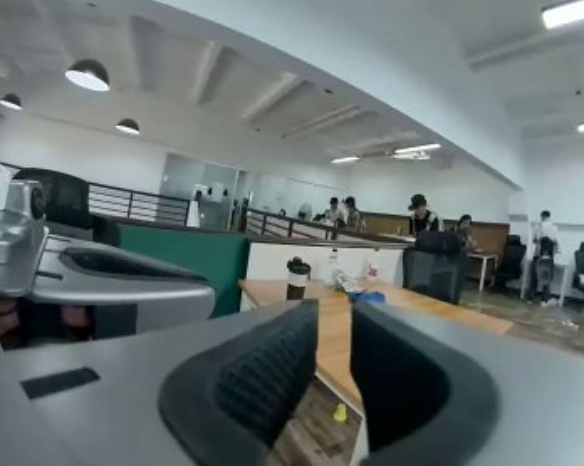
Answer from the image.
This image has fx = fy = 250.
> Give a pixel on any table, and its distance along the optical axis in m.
422,302, 1.32 m
